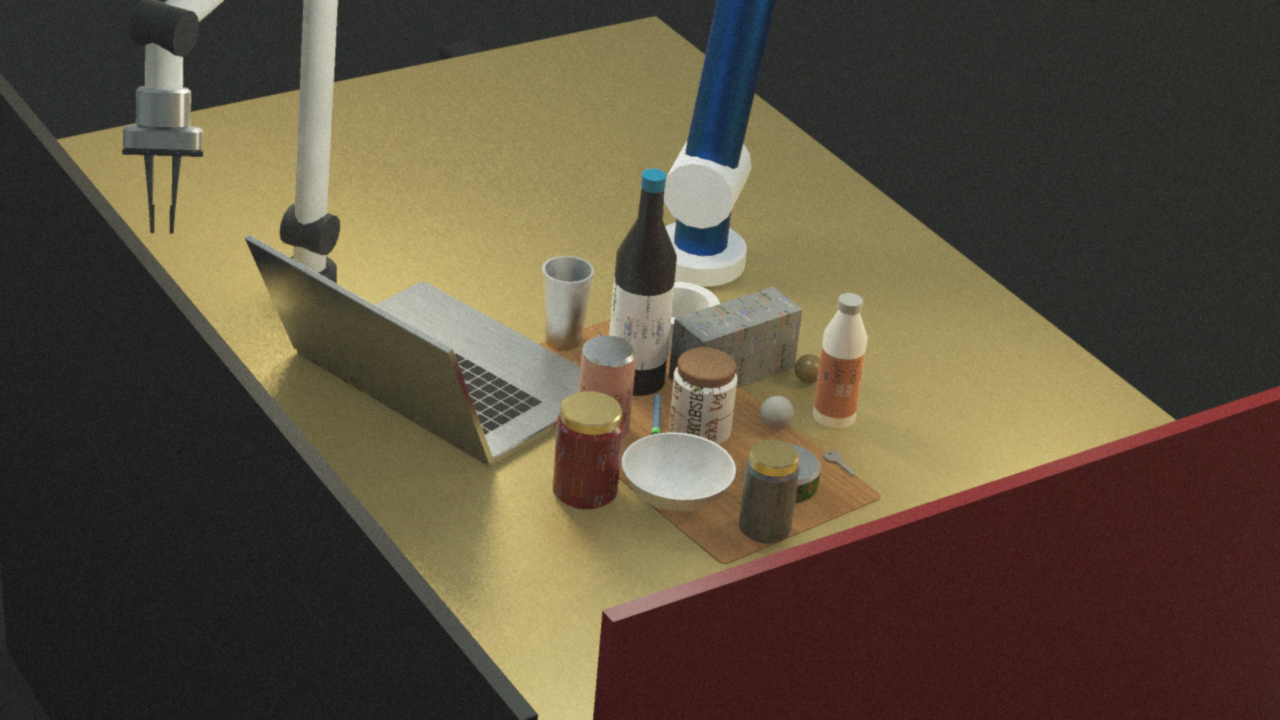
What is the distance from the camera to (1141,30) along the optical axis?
6.44 metres

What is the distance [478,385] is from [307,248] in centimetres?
31.7

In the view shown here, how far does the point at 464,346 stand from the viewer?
3.35 meters

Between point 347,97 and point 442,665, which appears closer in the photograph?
point 442,665

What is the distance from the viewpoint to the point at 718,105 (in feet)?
11.20

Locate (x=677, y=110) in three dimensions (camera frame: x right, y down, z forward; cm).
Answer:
(5.7, -37.9, 396.4)

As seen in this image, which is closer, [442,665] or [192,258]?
[442,665]

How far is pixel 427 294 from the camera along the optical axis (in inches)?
135.82

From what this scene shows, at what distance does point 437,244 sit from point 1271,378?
2203 mm

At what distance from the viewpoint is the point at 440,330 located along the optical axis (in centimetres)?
338.0

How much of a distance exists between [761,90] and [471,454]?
9.792 ft

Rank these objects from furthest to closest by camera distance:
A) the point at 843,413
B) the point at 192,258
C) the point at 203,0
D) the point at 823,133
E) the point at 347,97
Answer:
1. the point at 823,133
2. the point at 347,97
3. the point at 192,258
4. the point at 843,413
5. the point at 203,0

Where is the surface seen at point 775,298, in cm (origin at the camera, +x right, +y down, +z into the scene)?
(17.4, -7.9, 335.7)

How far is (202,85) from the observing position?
19.134ft

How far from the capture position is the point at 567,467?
3.07 m

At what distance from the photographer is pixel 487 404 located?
324.7 centimetres

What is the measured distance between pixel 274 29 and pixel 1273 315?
2375 millimetres
